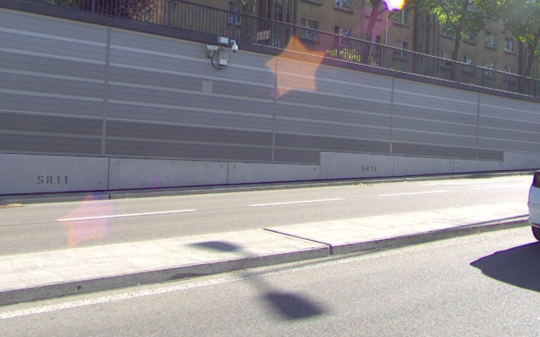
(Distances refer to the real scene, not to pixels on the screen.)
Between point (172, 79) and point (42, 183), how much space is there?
4788 millimetres

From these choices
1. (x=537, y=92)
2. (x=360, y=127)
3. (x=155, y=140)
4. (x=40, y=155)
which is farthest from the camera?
(x=537, y=92)

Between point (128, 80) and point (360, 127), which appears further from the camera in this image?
point (360, 127)

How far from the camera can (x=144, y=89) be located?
1401 centimetres

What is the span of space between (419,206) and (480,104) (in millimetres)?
15778

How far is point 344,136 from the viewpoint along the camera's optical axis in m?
19.1

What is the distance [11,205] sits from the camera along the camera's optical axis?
419 inches

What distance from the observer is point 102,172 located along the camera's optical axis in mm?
13357

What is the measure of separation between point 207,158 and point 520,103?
18680 millimetres

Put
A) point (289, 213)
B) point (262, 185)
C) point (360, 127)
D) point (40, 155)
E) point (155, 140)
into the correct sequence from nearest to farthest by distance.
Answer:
point (289, 213)
point (40, 155)
point (155, 140)
point (262, 185)
point (360, 127)

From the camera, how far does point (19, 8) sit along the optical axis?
11759 millimetres

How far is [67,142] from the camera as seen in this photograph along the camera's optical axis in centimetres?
1276

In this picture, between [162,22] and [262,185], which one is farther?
[262,185]

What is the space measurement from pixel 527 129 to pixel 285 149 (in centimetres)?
1624

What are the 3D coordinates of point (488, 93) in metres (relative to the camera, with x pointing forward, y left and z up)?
(24.73, -10.51, 3.53)

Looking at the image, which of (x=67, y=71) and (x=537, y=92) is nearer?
(x=67, y=71)

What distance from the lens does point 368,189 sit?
14.8m

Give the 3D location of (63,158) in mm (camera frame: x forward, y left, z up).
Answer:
(12674, 5606, 252)

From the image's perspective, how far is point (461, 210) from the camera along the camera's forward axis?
9.06 m

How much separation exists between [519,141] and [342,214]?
20622mm

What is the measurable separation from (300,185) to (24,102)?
869 centimetres

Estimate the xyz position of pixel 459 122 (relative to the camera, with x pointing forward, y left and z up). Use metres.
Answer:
(23.51, -8.69, 2.07)

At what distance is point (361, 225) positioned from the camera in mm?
7220
